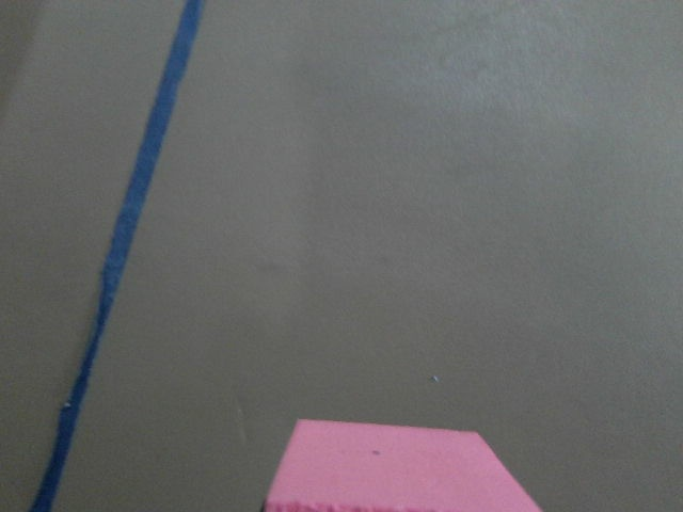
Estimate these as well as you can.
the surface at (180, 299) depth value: 21.7 cm
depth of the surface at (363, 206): 21.4 cm
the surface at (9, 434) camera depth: 21.9 cm
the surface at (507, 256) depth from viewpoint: 20.7 cm
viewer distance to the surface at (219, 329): 21.5 cm
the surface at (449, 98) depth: 21.4 cm
